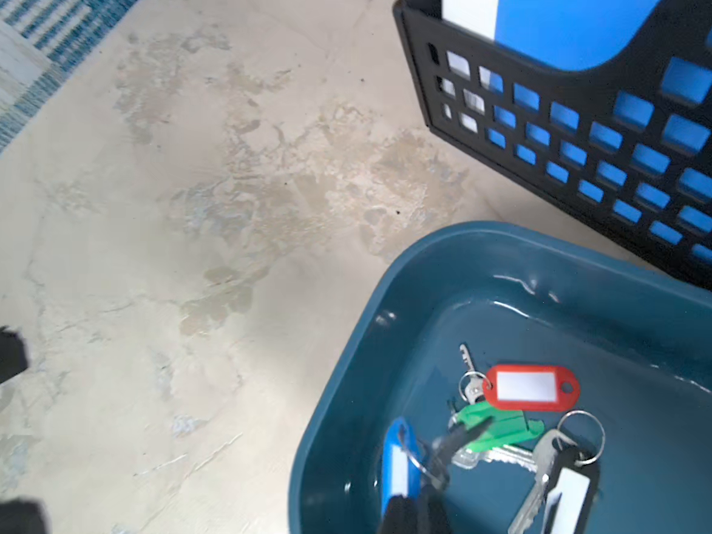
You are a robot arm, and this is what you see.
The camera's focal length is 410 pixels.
**Can you tell how far pixel (x=420, y=52) is from the camera?**
I'd estimate 9.1 in.

**Give an estimate of the distance between pixel (x=683, y=75) and pixel (x=150, y=9).**
Around 19.9 in.

**Depth of pixel (x=554, y=173) from the viewer?**
The camera is 8.8 in from pixel (x=554, y=173).

**Compute the depth of pixel (x=675, y=219) in camera coordinates.**
About 6.8 in.

**Give me the depth of pixel (x=659, y=479).**
6.8 in or so.

**pixel (x=683, y=75) further from lens than pixel (x=452, y=462)
Answer yes or no.**
No.

**Work out how far pixel (x=150, y=9) is from the camera's viewpoint.**
Roughly 18.6 in.

